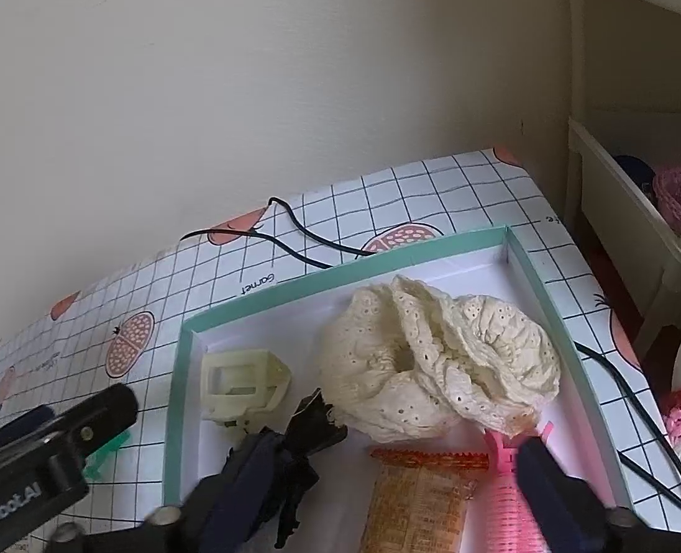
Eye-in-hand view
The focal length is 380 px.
The photo places the spot at (381, 529) at a depth of 14.0cm.
The spot at (637, 100) is at a depth of 29.4cm.
The spot at (599, 318) has a depth from the camera of 19.3cm.
From the camera, the spot at (330, 152) is more distant than the spot at (463, 11) by 10.4cm.
In the depth comparison of the spot at (273, 363) and the spot at (133, 151), the closer one is the spot at (273, 363).
